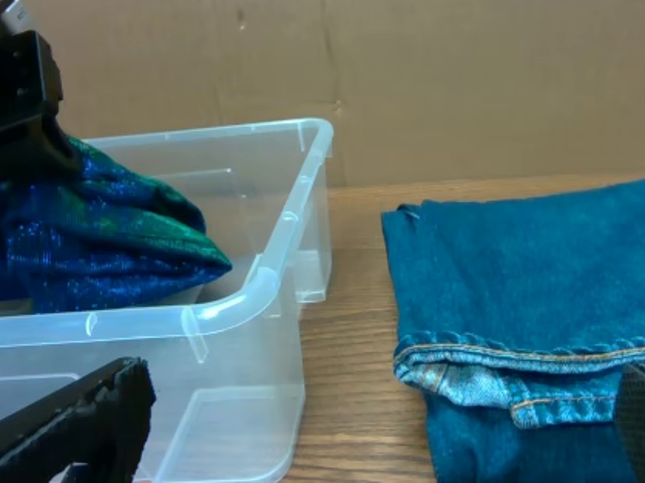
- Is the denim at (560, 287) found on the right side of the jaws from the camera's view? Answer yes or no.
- yes
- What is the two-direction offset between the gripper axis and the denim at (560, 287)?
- Right by 118 millimeters and down by 120 millimeters.
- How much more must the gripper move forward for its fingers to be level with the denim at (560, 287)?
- 211 millimeters.
